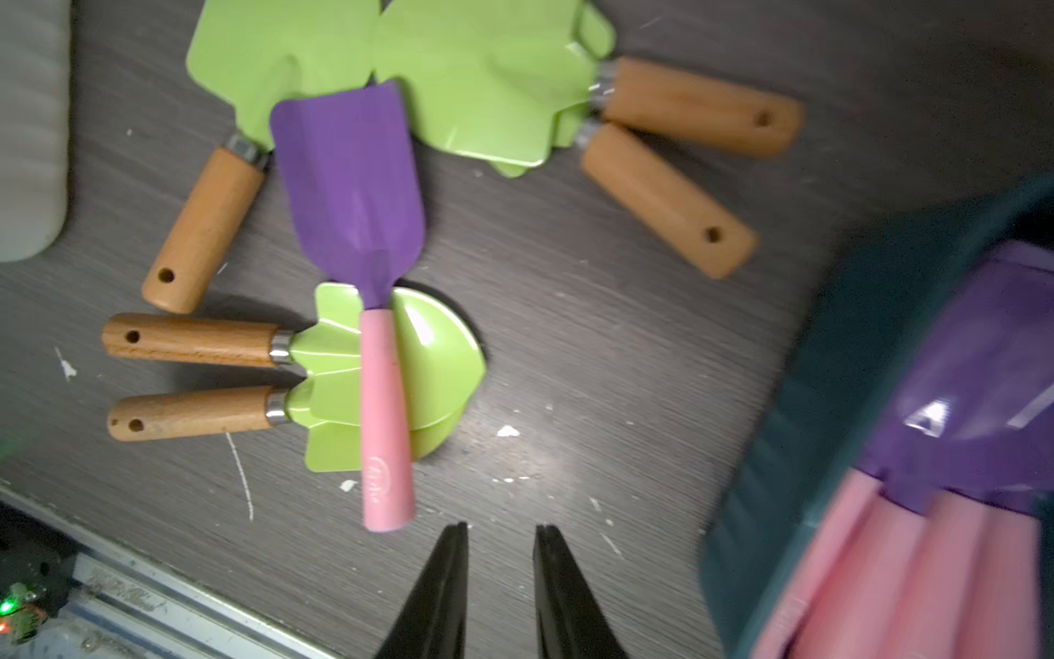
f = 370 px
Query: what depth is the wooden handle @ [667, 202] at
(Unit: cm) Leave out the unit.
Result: 15.3
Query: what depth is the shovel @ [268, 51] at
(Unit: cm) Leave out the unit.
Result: 18.0
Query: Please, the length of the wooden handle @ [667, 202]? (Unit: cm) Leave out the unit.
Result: 7.8
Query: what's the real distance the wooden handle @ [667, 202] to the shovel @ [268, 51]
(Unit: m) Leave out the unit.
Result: 0.200
